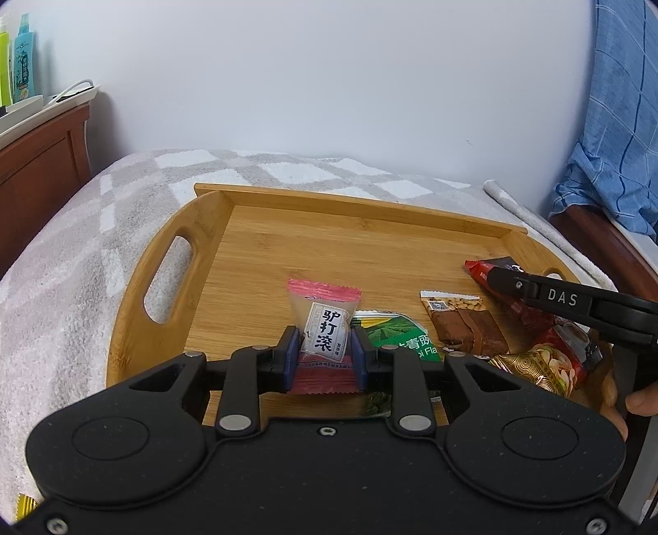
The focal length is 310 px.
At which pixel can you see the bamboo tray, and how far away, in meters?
(329,214), 0.297 meters

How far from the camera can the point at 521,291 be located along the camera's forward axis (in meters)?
0.191

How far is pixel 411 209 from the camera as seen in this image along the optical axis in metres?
0.301

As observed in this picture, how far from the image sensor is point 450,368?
0.287 ft

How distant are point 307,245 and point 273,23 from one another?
1.245 feet

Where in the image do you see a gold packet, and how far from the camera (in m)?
(534, 366), 0.145 m

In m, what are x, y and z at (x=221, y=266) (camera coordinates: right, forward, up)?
(-0.079, 0.220, -0.005)

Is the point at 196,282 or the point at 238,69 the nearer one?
the point at 196,282

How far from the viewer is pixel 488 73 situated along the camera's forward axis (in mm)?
419

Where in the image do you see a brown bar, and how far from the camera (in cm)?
(464, 325), 19.1 cm

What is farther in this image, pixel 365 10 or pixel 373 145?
pixel 373 145

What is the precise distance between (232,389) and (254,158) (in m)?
0.424

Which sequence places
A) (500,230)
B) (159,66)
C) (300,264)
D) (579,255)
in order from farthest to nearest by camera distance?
1. (159,66)
2. (579,255)
3. (500,230)
4. (300,264)

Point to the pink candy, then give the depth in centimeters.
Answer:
[323,329], 14.8 centimeters

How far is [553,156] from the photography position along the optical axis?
0.517 m

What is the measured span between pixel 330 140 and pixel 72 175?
449 mm

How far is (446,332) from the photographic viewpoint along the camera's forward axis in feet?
0.612

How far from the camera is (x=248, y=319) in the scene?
0.615 ft

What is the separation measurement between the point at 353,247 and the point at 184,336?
15.5 centimetres

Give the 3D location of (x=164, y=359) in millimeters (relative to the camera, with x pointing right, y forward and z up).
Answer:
(-90, 146, -55)

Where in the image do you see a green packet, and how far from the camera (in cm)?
(395, 335), 17.1 cm

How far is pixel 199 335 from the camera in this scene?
0.172 meters
